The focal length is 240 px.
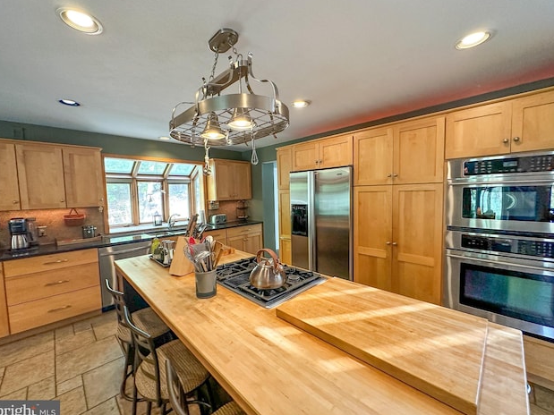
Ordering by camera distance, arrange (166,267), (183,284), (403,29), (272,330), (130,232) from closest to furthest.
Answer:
(272,330) → (403,29) → (183,284) → (166,267) → (130,232)

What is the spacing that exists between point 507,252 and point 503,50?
1.44 metres

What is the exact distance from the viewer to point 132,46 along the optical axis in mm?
1449

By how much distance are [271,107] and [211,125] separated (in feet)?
1.89

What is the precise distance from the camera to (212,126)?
149 cm

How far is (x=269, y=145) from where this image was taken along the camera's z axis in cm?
460

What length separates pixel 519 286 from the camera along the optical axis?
179cm

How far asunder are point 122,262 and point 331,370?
221 centimetres

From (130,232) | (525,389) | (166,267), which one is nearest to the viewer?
(525,389)

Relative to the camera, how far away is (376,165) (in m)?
2.55

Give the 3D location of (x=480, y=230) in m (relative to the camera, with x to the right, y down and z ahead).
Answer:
(1.67, 0.19, 1.94)

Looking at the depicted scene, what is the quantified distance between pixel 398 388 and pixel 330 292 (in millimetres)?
680

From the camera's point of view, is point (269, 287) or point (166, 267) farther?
point (166, 267)

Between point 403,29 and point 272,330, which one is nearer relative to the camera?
point 272,330

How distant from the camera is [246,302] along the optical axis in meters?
1.37

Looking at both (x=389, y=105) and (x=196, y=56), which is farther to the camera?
(x=389, y=105)

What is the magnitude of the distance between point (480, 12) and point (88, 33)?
2114 millimetres

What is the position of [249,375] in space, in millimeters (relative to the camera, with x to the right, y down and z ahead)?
(-97, 583, 819)

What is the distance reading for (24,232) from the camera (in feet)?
9.09

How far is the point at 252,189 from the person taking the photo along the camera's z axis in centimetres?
510

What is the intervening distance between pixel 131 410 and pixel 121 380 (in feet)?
1.23

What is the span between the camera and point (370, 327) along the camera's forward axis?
1.03 meters

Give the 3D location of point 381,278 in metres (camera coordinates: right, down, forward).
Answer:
(1.14, 0.77, 2.57)
